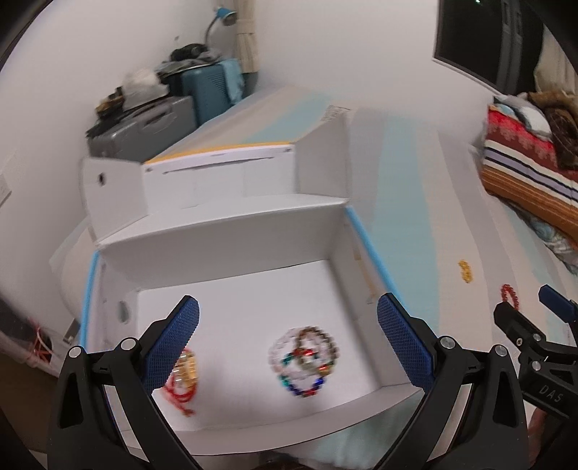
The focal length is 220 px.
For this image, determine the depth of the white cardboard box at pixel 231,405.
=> Approximately 21.0 cm.
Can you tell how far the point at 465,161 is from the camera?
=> The camera is 73.7 cm from the point at 465,161.
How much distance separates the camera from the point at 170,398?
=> Somewhere near 20.3 cm.
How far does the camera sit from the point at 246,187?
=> Somewhere near 46.1 cm.
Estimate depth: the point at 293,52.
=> I'd say 90.3 cm.
